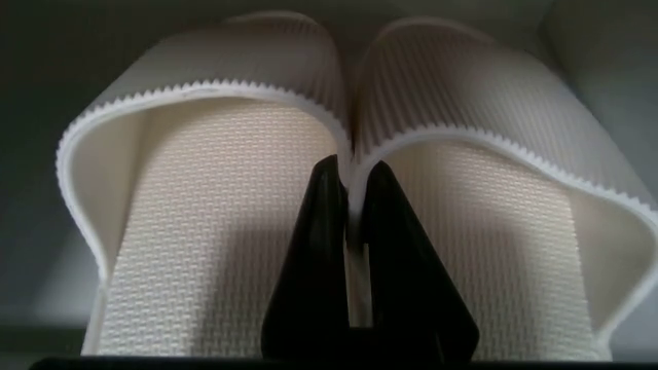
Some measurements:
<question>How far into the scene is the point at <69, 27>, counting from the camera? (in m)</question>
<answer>0.195 m.</answer>
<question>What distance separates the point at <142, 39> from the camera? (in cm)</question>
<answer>20.1 cm.</answer>
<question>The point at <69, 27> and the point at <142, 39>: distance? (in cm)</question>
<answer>4.0 cm.</answer>
